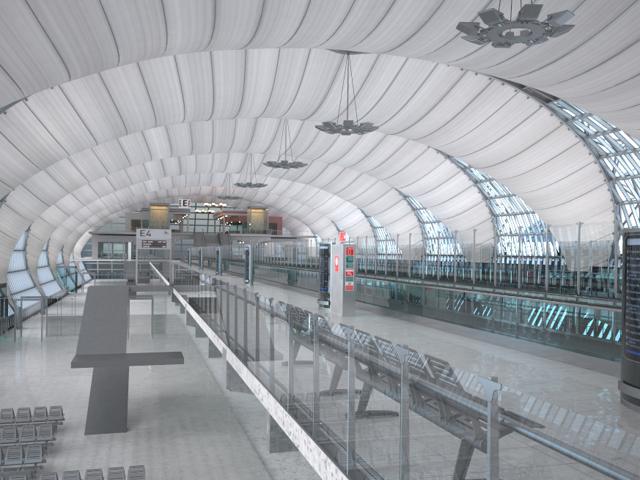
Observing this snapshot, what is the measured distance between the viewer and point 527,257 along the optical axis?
13.3 m

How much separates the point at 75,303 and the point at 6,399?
19579mm

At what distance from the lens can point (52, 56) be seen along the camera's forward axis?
2545cm

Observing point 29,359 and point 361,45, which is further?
point 29,359

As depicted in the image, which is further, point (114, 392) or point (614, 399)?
point (114, 392)

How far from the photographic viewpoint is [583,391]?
7.48 metres

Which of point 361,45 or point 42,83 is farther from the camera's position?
point 361,45

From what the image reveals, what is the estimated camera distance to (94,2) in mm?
23765

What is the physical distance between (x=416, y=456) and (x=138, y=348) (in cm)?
4284

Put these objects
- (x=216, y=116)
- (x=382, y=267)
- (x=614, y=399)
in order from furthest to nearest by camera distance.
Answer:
(x=216, y=116) → (x=382, y=267) → (x=614, y=399)

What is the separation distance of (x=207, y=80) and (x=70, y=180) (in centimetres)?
2421

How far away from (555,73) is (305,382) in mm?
32194

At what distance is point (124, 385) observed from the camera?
87.0ft

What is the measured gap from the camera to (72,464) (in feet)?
65.4

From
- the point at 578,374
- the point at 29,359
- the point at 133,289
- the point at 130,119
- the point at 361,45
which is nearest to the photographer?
the point at 578,374

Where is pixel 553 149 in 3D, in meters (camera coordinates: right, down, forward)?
(17.71, -6.83, 48.88)

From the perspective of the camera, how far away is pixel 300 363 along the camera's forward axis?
598 centimetres

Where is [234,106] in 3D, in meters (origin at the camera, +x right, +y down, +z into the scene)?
(-5.91, -9.29, 45.76)

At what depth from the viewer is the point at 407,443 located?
3.55 meters

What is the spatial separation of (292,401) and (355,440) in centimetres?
191

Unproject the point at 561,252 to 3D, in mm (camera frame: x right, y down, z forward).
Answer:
(4586, 237, 12221)

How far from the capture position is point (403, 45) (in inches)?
1280

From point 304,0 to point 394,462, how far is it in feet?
84.4
